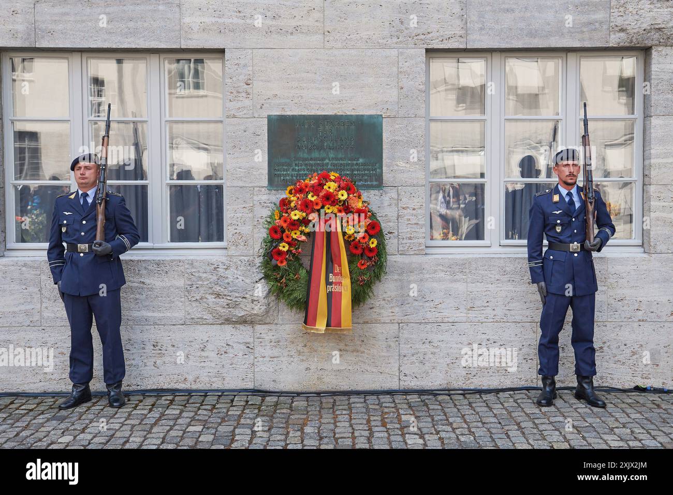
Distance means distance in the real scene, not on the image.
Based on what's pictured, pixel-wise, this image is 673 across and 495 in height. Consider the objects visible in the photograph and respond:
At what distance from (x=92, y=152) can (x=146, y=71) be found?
0.91 metres

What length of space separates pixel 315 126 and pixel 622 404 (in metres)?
3.63

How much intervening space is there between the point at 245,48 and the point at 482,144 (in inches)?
94.2

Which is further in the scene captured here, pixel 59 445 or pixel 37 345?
pixel 37 345

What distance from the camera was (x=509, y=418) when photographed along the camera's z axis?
17.3 ft

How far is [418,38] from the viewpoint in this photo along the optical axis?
5895 mm

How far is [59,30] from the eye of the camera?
19.0ft

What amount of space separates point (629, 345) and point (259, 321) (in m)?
3.44

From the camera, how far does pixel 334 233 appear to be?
18.4 ft

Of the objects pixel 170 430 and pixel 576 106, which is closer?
pixel 170 430

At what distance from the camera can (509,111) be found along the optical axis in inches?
245

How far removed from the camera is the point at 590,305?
5555 millimetres

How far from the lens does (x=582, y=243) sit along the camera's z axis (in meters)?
5.49

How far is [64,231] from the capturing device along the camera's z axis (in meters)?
5.45

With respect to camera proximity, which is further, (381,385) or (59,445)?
(381,385)

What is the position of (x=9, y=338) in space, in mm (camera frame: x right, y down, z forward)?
(-2978, 832, 5914)

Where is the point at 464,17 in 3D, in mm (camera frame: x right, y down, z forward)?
(1157, -2082, 5887)

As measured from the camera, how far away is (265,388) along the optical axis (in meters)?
5.98

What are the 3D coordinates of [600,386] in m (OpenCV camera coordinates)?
(2.45, 1.28, 6.02)

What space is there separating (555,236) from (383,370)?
6.36ft

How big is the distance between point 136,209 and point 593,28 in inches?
179
